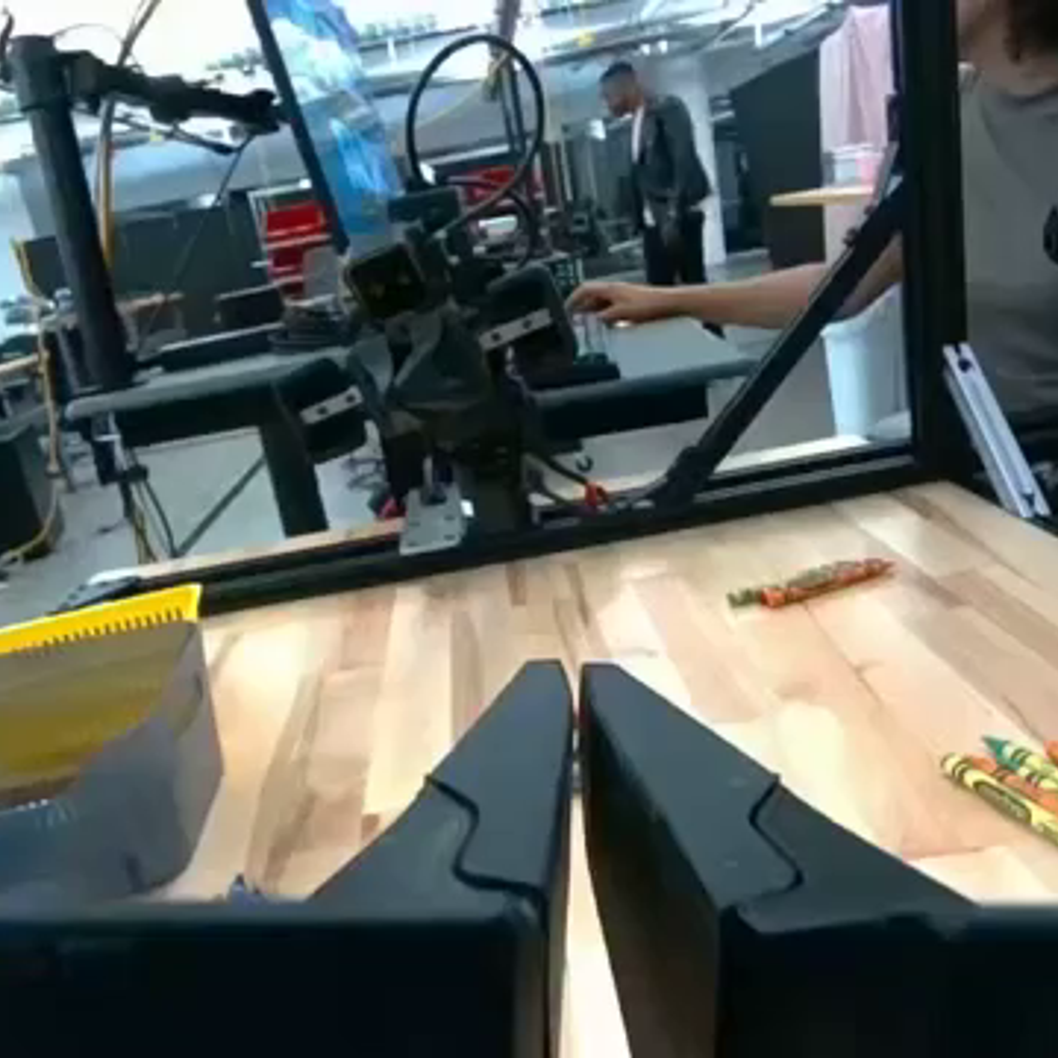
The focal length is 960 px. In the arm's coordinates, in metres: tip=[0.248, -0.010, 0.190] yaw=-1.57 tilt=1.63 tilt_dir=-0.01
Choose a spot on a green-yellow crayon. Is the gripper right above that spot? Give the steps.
Green-yellow crayon: at (1018, 759)
Spot straight below the gripper: below the image
Gap right in the image ≈ 0.182 m
Gap up in the image ≈ 0.257 m
Image right, in the arm's axes = (cos(yaw), sin(yaw)) = (cos(-1.57), sin(-1.57)) = (0.001, -1.000)
Image up, in the arm's axes = (-sin(yaw), cos(yaw)) = (1.000, 0.001)
Move = gap right × image right + gap up × image up = 0.182 × (0.001, -1.000) + 0.257 × (1.000, 0.001) = (0.257, -0.182) m
Target = tip + move = (0.248, -0.010) + (0.257, -0.182) = (0.505, -0.192) m
Length of the move = √(0.257² + (-0.182)²) = 0.315 m
Lined up (within 0.02 m)? 0.315 ≥ 0.02, so no
